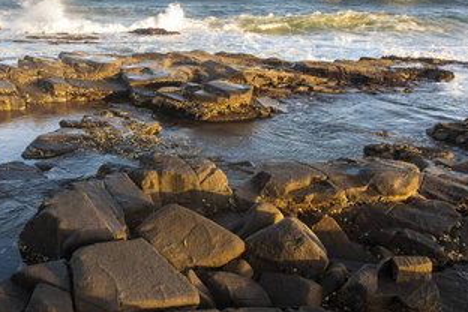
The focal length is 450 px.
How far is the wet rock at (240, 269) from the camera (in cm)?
407.8
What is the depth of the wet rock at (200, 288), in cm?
363.3
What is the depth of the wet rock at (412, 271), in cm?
380.3
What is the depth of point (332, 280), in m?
3.97
